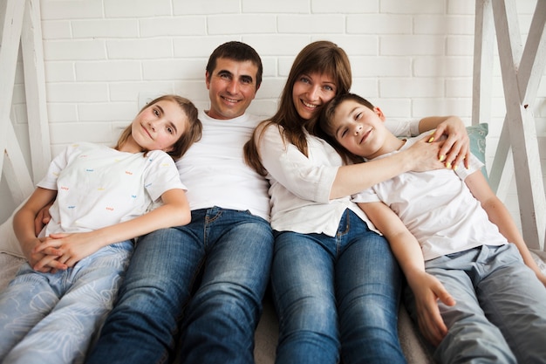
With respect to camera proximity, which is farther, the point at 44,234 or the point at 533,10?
the point at 533,10

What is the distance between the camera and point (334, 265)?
4.16ft

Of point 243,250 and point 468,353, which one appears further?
point 243,250

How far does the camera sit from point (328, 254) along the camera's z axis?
1.28m

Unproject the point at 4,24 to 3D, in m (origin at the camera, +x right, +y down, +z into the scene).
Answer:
(-1.13, -0.66, 1.71)

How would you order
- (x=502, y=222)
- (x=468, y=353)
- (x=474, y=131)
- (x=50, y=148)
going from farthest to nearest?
(x=50, y=148)
(x=474, y=131)
(x=502, y=222)
(x=468, y=353)

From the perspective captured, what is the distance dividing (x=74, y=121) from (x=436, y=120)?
1.65 metres

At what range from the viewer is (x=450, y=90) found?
1.97m

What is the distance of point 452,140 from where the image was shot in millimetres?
1359

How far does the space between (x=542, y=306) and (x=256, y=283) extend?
698mm

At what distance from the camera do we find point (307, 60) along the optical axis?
1543 millimetres

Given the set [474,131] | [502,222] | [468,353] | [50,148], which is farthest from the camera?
[50,148]

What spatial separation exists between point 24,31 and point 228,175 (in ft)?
4.05

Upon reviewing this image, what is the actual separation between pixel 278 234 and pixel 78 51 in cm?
135

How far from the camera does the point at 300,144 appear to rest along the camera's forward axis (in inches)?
55.7

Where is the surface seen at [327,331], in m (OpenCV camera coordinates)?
(0.13, 0.35, 0.95)

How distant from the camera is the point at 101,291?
1093 millimetres

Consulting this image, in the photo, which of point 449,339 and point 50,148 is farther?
point 50,148

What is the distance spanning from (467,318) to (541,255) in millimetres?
793

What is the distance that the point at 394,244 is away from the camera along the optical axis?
1.25m

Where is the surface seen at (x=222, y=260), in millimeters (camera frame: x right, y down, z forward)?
(-144, 225, 1167)

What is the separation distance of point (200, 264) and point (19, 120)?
132cm

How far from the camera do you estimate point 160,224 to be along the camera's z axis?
128 centimetres
